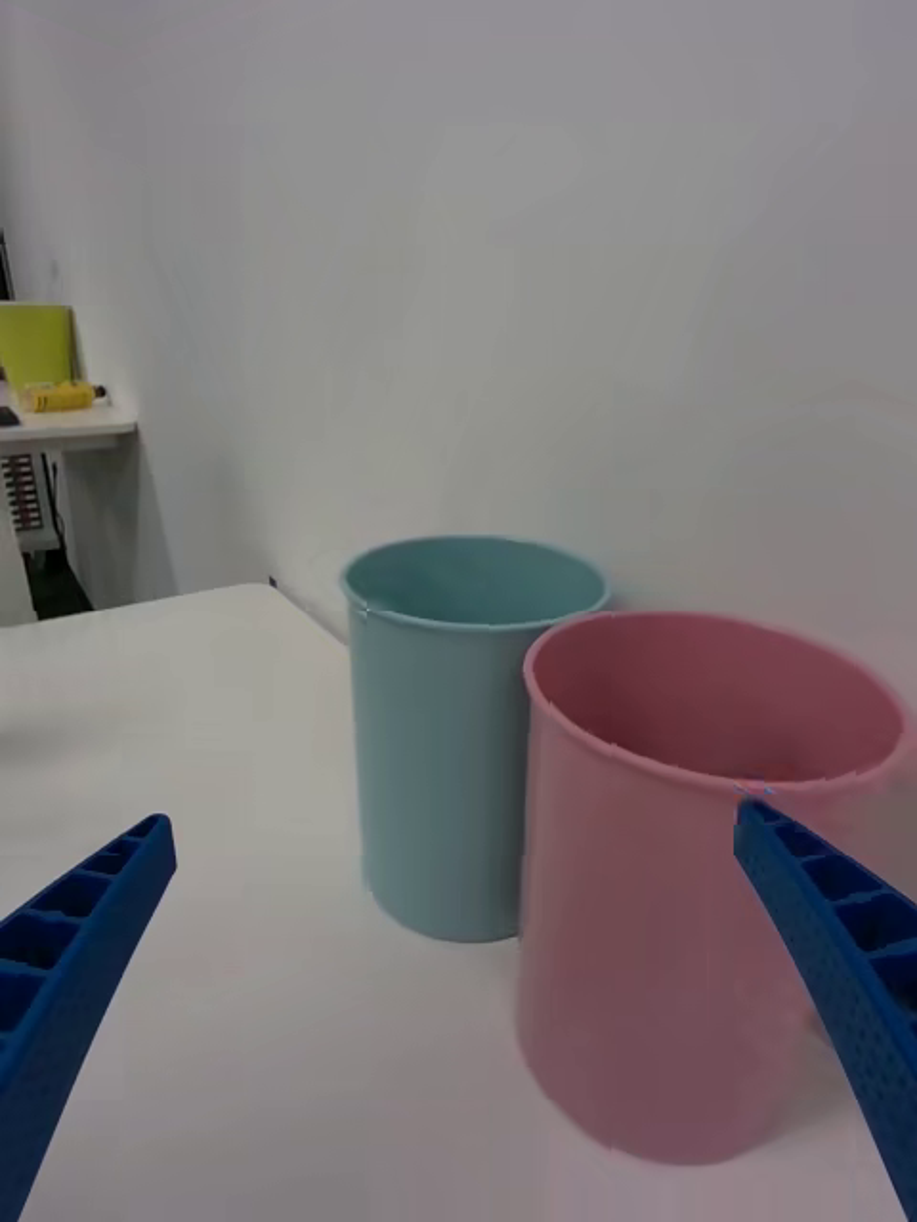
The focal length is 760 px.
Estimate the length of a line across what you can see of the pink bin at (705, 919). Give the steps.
Physical size: about 26.6 cm
Opposite edges: (577, 1122), (746, 623)
Size in pixels = sqrt((746 - 577)^2 + (1122 - 623)^2) = 527 px
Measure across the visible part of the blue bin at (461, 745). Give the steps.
Physical size: about 26.2 cm
Opposite edges: (385, 911), (490, 538)
Size in pixels = sqrt((490 - 385)^2 + (911 - 538)^2) = 387 px
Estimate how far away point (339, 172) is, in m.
0.702
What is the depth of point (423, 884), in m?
0.464
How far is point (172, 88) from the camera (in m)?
1.027
